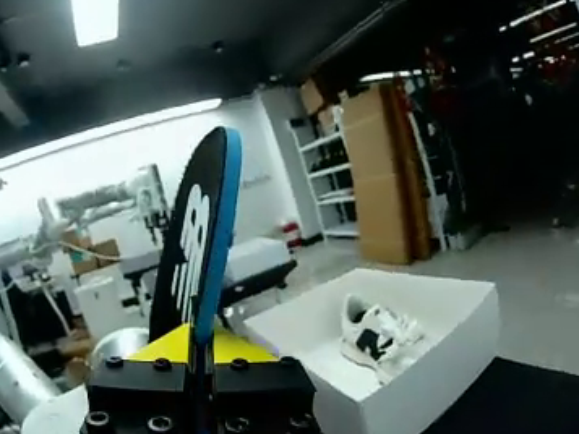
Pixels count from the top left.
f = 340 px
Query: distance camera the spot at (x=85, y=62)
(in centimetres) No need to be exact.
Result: 345 cm
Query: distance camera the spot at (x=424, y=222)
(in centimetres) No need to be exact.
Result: 328 cm
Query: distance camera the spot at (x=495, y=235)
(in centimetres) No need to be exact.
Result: 307 cm
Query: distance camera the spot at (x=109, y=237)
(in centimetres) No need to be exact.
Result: 385 cm
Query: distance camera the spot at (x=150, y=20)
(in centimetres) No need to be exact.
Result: 325 cm
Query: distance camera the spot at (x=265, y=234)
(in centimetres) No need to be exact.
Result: 498 cm
